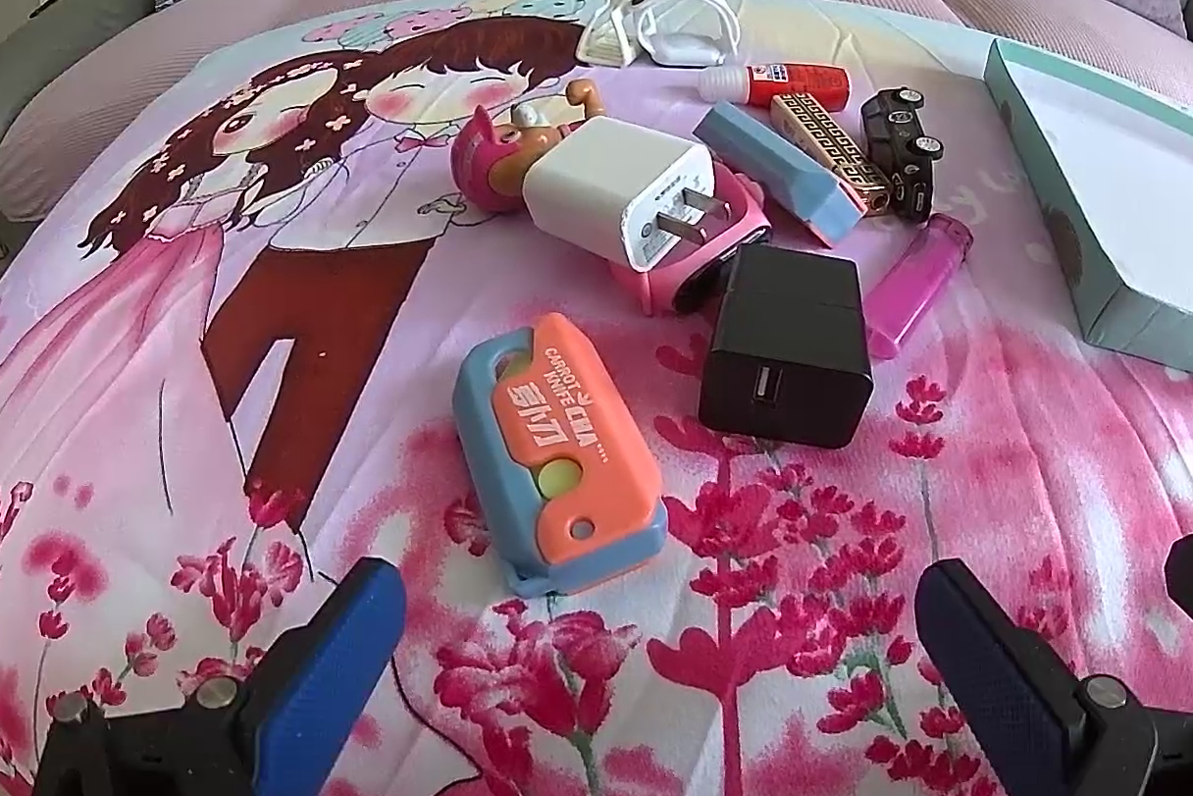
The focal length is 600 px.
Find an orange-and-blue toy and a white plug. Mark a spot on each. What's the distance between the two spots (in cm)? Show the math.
Orange-and-blue toy: at (564, 471), depth ~ 13.3 cm
White plug: at (619, 187), depth ~ 16.0 cm
Difference across the image ~ 7.5 cm
Depth difference = 16.0 - 13.3 = 2.7 cm
Straight-line distance = sqrt(difference across the image**2 + depth difference**2) = sqrt(7.5**2 + 2.7**2) = 8.0 cm
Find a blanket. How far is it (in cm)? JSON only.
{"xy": [711, 769], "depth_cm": 10.8}
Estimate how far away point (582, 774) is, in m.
0.106
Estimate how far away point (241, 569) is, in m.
0.130
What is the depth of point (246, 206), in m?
0.226
